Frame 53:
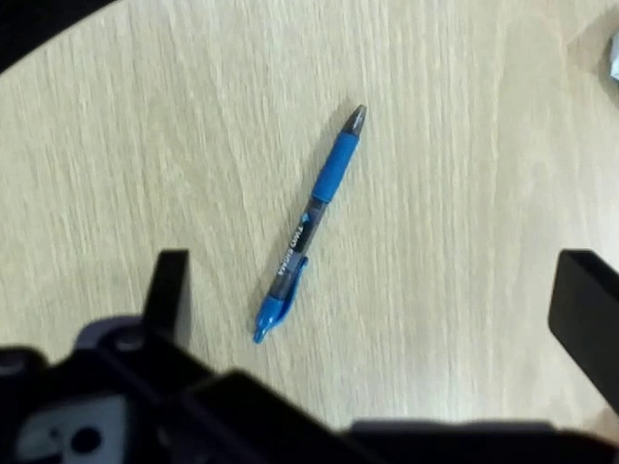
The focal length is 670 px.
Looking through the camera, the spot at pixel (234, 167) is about 0.351 metres away.
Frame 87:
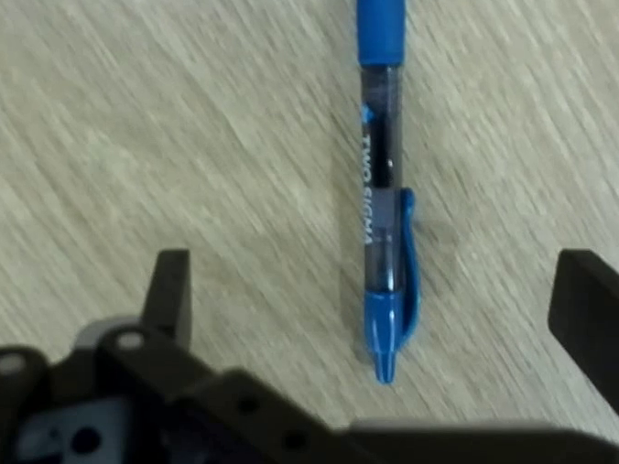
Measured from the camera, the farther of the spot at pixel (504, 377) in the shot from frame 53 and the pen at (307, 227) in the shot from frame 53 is the spot at pixel (504, 377) in the shot from frame 53.
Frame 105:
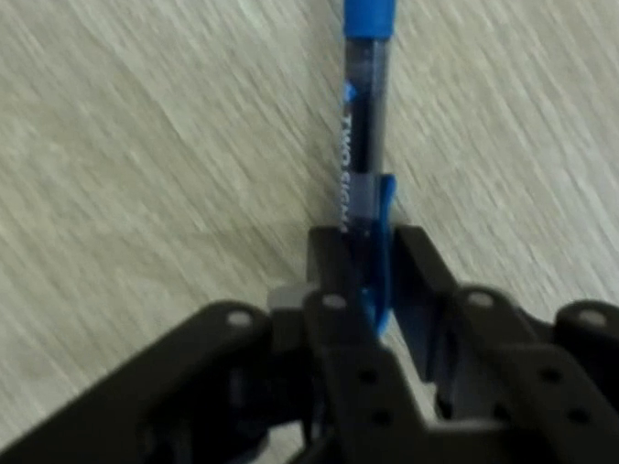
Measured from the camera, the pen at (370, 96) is 0.151 metres away.
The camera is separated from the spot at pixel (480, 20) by 0.154 metres.
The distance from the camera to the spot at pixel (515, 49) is 0.157 metres.
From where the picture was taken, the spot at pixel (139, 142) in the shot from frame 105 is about 0.159 metres away.
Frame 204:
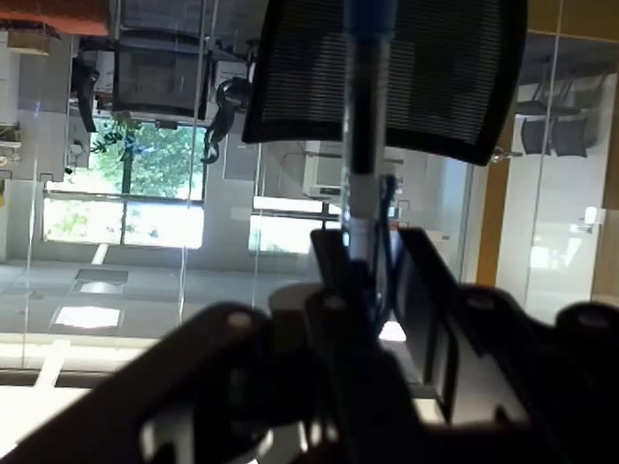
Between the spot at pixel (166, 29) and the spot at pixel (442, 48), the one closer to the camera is the spot at pixel (442, 48).
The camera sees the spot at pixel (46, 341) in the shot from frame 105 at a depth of 0.175 metres.
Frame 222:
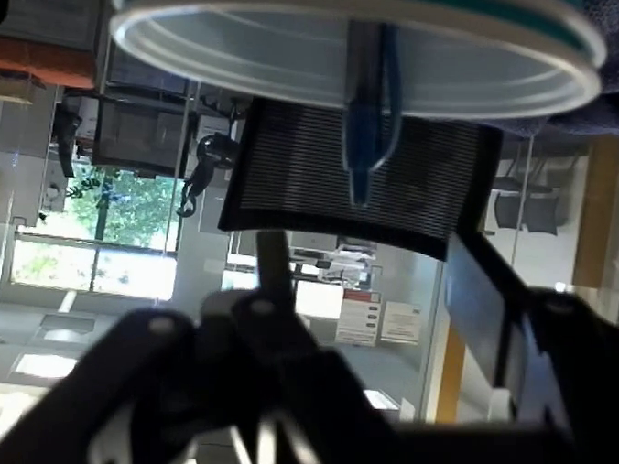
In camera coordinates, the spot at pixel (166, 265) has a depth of 5.105 metres.
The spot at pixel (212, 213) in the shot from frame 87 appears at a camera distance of 0.177 metres.
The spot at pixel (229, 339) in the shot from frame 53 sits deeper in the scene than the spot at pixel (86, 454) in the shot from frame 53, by 0.261 metres.
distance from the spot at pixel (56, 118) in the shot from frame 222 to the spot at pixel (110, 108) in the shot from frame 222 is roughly 0.753 metres
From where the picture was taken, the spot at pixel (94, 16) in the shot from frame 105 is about 0.150 metres away.
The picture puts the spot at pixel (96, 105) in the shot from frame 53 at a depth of 0.328 metres.
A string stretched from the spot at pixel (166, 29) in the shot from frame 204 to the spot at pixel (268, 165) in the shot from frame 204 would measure 1.370 metres.
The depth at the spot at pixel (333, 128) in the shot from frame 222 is 1.107 metres.
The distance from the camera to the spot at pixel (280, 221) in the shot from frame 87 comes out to 0.179 metres.
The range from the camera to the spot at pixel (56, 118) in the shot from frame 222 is 4.392 metres.
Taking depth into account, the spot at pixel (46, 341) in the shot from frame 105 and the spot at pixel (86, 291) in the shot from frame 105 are 0.019 metres apart.
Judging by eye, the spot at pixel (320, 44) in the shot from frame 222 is 0.170 metres from the camera.
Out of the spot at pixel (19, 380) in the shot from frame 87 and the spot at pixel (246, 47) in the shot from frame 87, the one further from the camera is the spot at pixel (246, 47) in the shot from frame 87.
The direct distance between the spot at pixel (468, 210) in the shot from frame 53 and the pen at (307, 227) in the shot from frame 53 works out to 0.094 metres.
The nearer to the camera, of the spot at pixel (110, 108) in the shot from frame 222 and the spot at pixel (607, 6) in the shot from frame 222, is the spot at pixel (607, 6) in the shot from frame 222.
